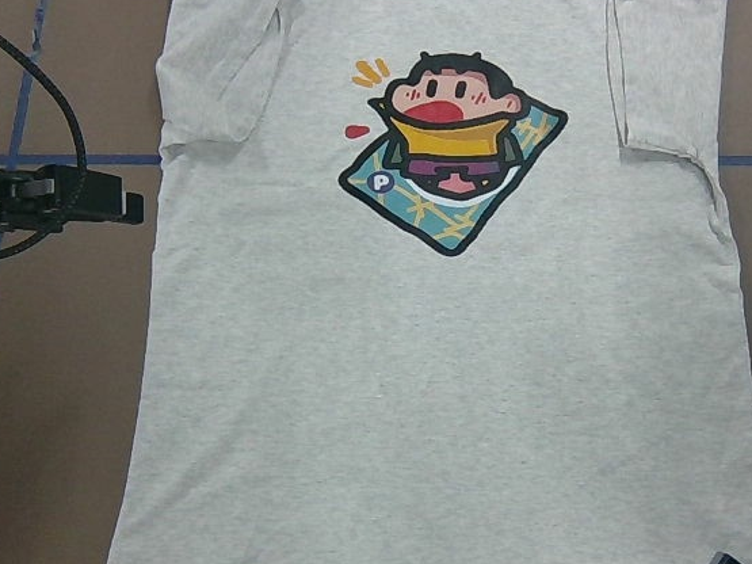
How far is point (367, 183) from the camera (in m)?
0.886
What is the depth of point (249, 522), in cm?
77.6
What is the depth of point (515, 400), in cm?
81.6
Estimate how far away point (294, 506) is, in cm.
78.3
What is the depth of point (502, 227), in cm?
86.9
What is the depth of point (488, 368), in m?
0.827
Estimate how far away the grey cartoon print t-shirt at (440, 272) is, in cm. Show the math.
Real size ≈ 53.6 cm
Edges: (143, 264), (738, 279)
Size in the image = √((738 - 143)² + (279 - 264)²) = 595 px
Focal length ≈ 950 px
Distance from the camera = focal length · real size / size in the image = 950 · 53.6 / 595 = 85.6 cm
